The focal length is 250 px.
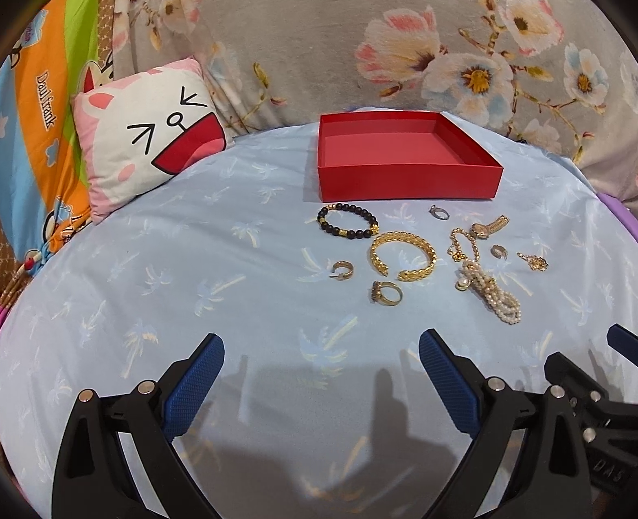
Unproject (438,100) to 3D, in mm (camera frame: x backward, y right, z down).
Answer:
(-421, 261, -350)

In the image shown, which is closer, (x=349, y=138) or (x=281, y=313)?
(x=281, y=313)

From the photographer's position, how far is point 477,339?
0.472 ft

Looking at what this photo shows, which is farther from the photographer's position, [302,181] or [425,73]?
[425,73]

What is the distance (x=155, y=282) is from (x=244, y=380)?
5.80 inches

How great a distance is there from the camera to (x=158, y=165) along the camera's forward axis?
398mm

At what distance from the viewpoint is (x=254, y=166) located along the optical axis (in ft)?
1.30

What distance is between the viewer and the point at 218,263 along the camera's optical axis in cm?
22.6

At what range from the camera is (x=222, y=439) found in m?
0.11

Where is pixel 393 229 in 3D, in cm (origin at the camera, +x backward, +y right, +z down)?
(-24.6, 7.6, -3.0)

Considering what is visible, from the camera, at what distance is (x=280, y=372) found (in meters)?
0.14

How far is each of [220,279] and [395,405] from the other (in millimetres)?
171

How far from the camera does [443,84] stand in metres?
0.39

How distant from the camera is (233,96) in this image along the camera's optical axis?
1.666ft

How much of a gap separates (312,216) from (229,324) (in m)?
0.15

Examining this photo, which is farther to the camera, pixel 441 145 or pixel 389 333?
pixel 441 145

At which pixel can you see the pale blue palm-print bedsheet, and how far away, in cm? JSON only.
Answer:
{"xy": [197, 249], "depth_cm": 24.5}

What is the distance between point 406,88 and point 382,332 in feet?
1.68
